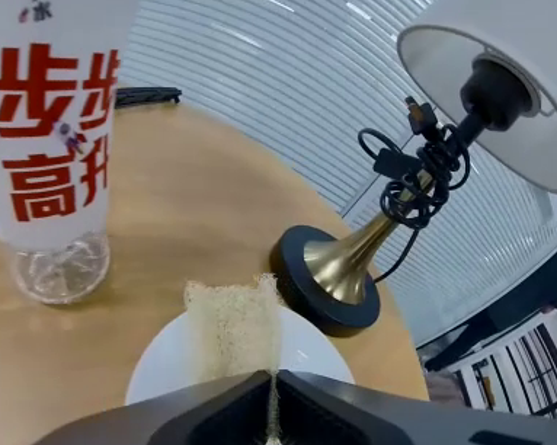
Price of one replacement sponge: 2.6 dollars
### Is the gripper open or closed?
It looks closed

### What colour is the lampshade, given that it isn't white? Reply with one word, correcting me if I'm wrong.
White

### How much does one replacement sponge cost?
One replacement sponge costs 2.6 dollars.

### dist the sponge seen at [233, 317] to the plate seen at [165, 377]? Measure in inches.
Looks like 2.0 inches.

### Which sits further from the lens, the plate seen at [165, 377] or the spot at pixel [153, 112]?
the spot at pixel [153, 112]

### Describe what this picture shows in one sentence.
A gripper is over a white plate with a pale sponge-like piece on a wooden table, next to a lamp with a cord wound around its stem and a clear container with red Chinese characters.

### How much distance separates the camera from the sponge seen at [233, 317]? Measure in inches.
Depth: 4.7 inches.

